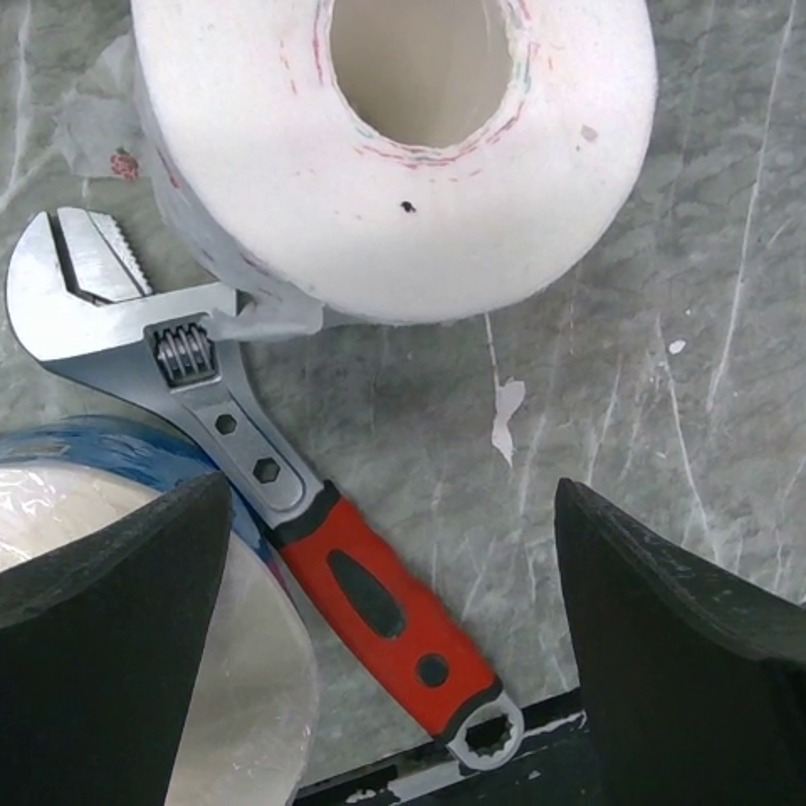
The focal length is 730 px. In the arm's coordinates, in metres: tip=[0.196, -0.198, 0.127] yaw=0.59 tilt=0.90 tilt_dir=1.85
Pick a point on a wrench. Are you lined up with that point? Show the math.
Wrench: pixel (266, 471)
Where the gripper would land if lowered vertically: (291, 444)
Offset right in the picture ≈ -0.008 m
Offset up in the picture ≈ -0.009 m
Picture right, in the arm's axes = (cos(yaw), sin(yaw)) = (cos(0.59), sin(0.59)) = (0.831, 0.556)
Picture up, in the arm's axes = (-sin(yaw), cos(yaw)) = (-0.556, 0.831)
Move = offset right * picture right + offset up * picture up = -0.008 * (0.831, 0.556) + (-0.009) * (-0.556, 0.831) = (-0.002, -0.012) m
New position = tip + move = (0.196, -0.198) + (-0.002, -0.012) = (0.194, -0.210) m
Length of the move = sqrt((-0.002)^2 + (-0.012)^2) = 0.012 m
Lined up (within 0.02 m)? 0.012 < 0.02, so yes
